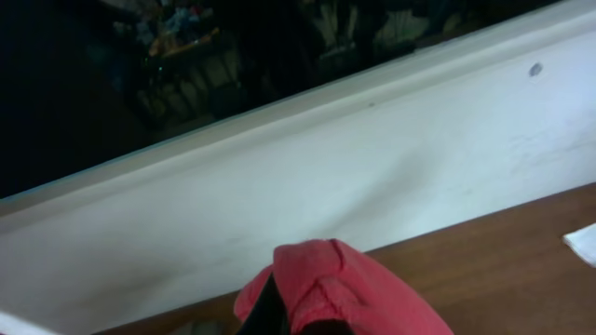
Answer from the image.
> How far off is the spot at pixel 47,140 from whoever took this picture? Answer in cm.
44.4
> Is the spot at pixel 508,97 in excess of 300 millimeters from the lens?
yes
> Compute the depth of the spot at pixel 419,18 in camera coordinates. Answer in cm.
41.8
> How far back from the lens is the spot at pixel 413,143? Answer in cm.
48.3
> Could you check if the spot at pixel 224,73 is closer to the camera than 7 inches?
no
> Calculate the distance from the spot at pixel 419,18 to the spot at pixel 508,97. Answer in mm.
184
